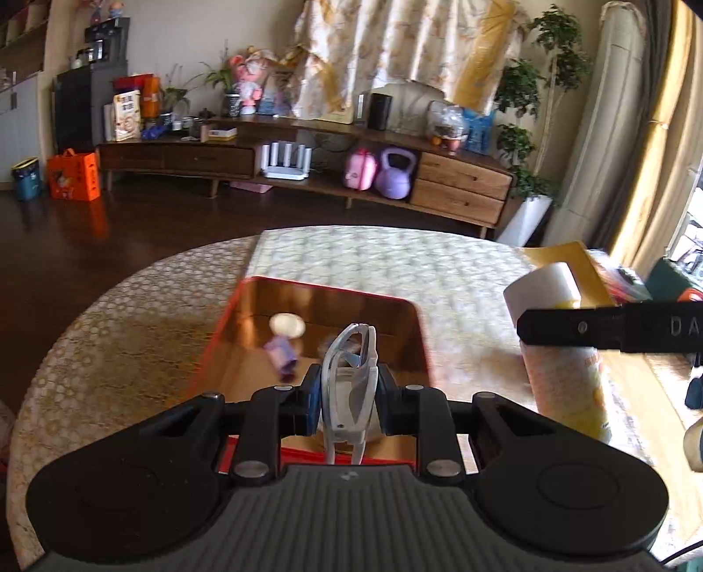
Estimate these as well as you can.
What's the straight distance from the spot at 468,186 over to the spot at 480,322?
a: 1.35 metres
b: 0.73 metres
a
What's the distance from my viewpoint to the spot at 140,49?
a: 0.66 metres
b: 1.42 metres
b
Give the depth of the spot at 480,322 relative to the camera.
a: 0.12 metres
b: 0.22 metres
c: 0.83 metres
d: 0.43 metres
d
Given 3 metres, is the spot at 431,87 nearer the camera than that?
a: No
b: Yes
b
Between the spot at 72,355 and the spot at 140,49, what's the distance?
a: 4.19 metres
b: 2.34 metres
b
distance from the spot at 431,87 to the spot at 594,327?
a: 3.26 metres
b: 0.67 metres
c: 1.92 metres
d: 1.13 metres
c
